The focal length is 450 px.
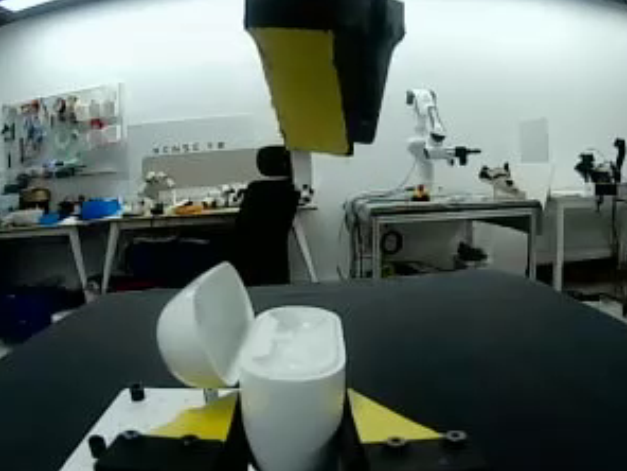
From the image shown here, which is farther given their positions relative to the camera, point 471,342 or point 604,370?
point 471,342

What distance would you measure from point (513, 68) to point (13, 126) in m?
3.957

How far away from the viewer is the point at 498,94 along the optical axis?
297.4cm

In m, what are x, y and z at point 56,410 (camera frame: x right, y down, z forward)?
(-0.207, 0.144, 0.300)

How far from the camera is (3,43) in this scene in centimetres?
291.0

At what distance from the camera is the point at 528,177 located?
256.6 centimetres

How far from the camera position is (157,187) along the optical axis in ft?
9.757

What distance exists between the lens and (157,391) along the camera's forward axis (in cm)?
33.0

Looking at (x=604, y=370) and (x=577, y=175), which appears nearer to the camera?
(x=604, y=370)

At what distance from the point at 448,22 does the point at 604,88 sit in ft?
4.748

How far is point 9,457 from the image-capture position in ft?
0.740

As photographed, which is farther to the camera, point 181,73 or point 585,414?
point 181,73

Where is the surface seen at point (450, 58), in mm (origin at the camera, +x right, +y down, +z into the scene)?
(995, -1272, 2951)

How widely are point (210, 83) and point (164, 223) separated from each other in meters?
1.109

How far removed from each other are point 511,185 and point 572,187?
0.918 meters

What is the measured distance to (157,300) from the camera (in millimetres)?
636

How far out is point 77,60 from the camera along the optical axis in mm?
2936
